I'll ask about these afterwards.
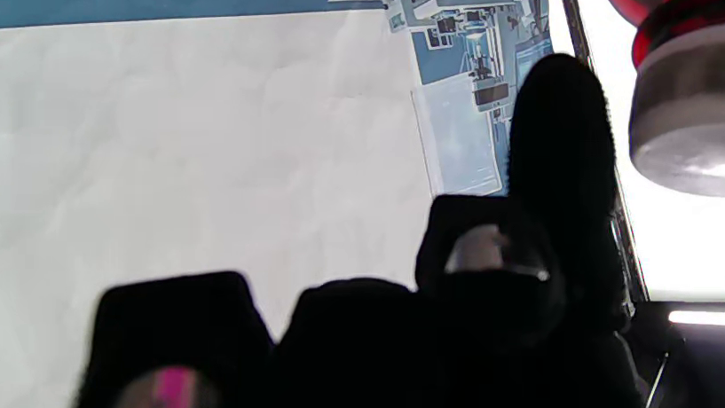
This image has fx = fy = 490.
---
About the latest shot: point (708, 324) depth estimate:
256.9 cm
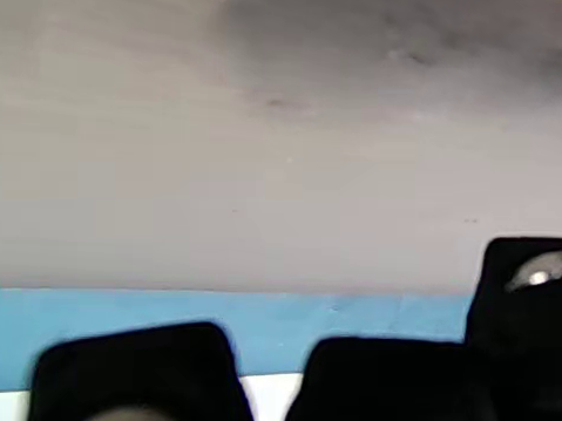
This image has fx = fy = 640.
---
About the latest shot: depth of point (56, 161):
15.2 cm
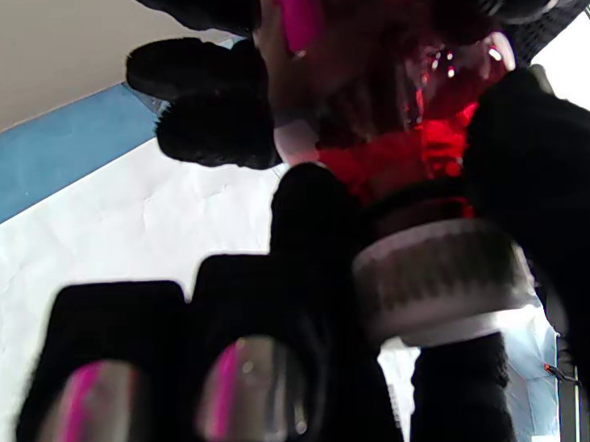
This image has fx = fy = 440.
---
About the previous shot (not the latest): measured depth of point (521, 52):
8.5 cm
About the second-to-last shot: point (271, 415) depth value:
54.3 cm
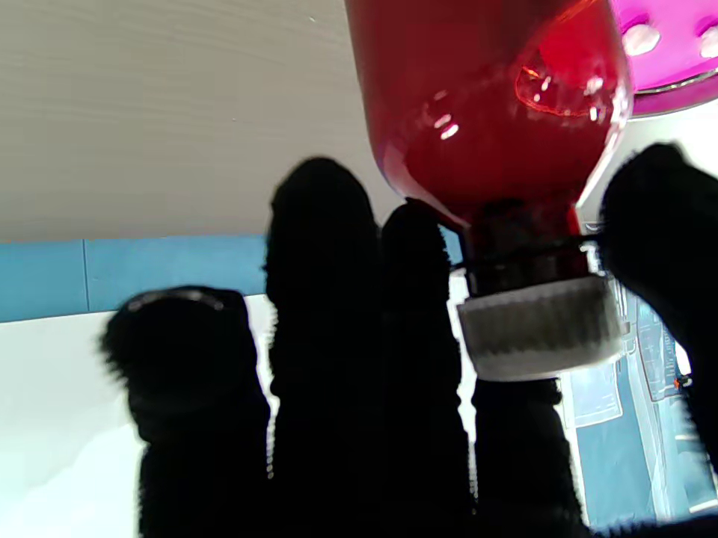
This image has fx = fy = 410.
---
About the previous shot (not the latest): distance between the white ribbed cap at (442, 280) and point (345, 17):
6.2 cm
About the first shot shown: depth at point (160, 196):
54.1 cm
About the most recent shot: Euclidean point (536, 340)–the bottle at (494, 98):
4.8 cm
